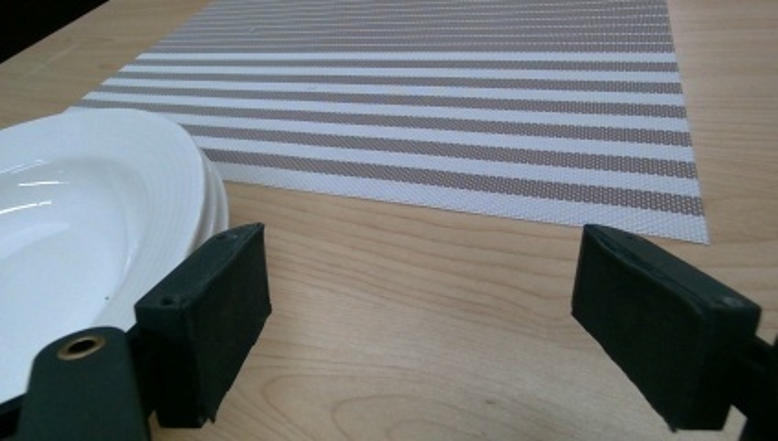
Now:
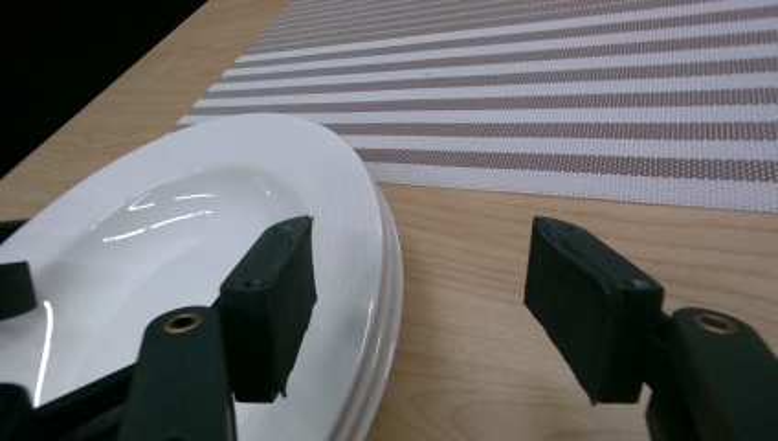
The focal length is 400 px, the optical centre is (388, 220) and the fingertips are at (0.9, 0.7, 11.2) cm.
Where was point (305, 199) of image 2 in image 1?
[152, 195]
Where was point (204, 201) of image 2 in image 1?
[50, 190]
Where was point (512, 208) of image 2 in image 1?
[369, 214]
